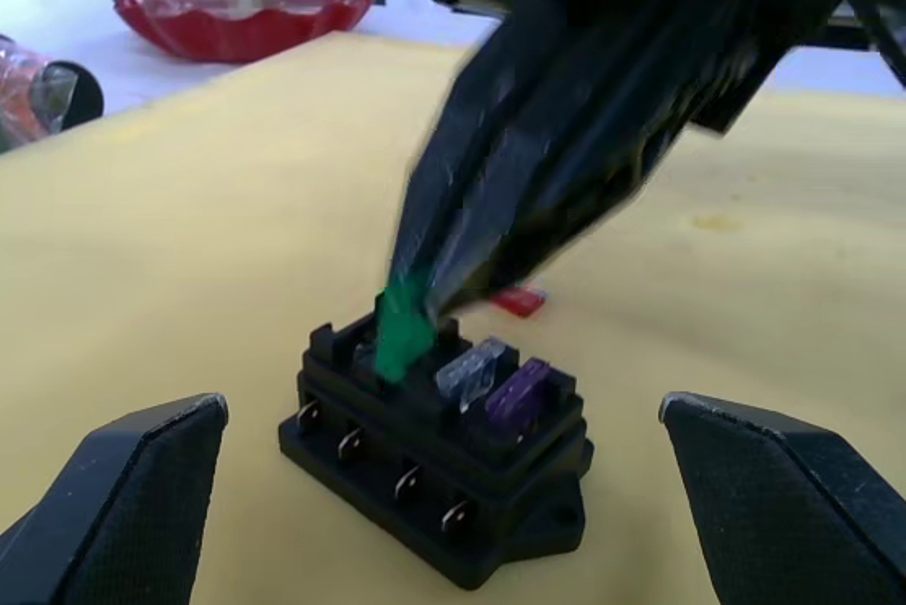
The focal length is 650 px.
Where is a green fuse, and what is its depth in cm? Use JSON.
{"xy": [398, 330], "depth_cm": 13.2}
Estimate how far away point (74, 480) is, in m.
0.069
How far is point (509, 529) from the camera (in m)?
0.137
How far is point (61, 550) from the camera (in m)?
0.060
